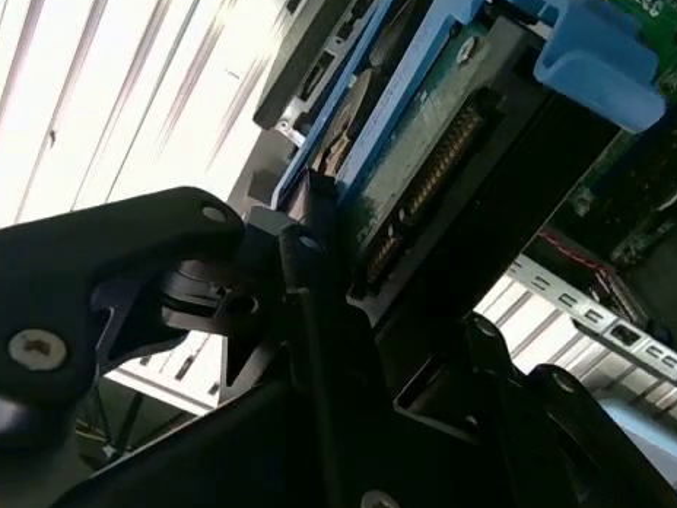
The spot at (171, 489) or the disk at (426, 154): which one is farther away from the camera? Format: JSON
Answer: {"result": "disk at (426, 154)"}
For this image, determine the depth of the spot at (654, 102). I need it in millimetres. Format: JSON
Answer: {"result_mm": 93}
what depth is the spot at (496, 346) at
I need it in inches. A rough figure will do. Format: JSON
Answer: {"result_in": 5}
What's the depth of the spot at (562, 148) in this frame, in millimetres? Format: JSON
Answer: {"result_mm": 102}
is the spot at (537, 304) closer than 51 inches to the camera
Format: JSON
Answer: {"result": true}
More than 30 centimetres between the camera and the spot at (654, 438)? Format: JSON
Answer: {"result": true}
